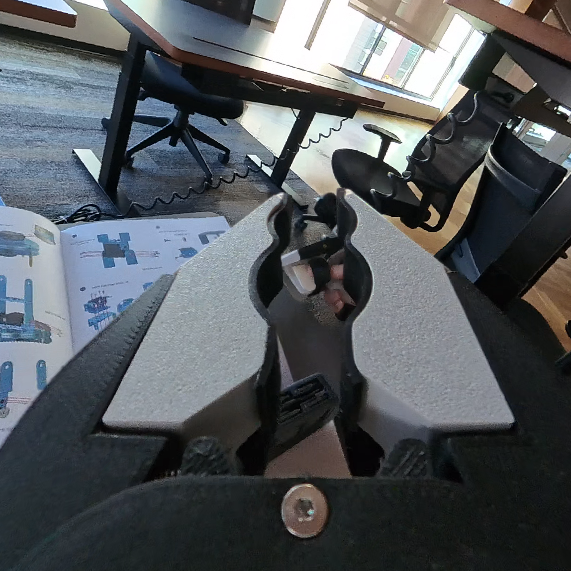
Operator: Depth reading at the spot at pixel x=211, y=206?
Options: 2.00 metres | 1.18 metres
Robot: 2.00 metres
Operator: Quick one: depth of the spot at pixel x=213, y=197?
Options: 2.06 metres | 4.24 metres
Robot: 2.06 metres
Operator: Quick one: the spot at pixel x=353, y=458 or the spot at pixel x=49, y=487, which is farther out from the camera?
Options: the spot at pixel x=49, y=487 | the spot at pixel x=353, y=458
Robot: the spot at pixel x=353, y=458
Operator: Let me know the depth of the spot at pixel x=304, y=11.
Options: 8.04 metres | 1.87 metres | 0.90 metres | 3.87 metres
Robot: 3.87 metres
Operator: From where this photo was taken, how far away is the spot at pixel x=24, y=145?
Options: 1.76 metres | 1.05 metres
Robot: 1.76 metres
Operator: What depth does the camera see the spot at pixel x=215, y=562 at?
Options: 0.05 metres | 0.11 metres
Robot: 0.05 metres
